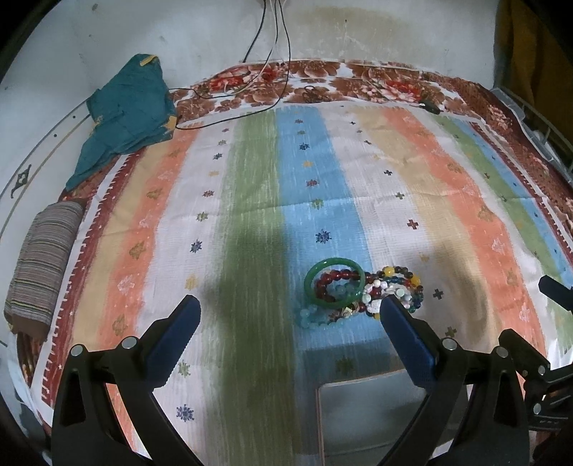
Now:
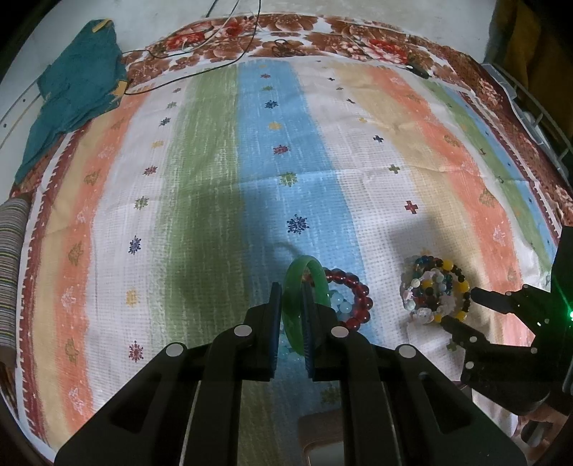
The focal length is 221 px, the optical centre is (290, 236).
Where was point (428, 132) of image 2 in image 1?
[433, 163]
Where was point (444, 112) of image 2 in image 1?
[451, 143]
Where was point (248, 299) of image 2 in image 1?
[285, 284]
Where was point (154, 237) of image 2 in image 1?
[213, 241]
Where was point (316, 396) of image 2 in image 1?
[332, 365]
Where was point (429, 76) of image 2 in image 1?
[440, 111]
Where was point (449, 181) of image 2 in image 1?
[449, 202]
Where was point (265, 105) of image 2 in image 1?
[299, 147]
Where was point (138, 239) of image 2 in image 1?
[199, 242]
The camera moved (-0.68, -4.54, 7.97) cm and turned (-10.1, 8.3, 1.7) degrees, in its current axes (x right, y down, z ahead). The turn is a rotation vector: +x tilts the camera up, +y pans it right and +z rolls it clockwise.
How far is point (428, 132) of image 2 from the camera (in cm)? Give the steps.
Match in image 1: (433, 163)
Lens distortion: too large to triangulate
Depth by eye ≈ 32.0 cm
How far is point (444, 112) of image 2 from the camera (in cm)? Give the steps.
Match in image 1: (451, 143)
Lens distortion: too large to triangulate
Depth by eye ≈ 37.6 cm
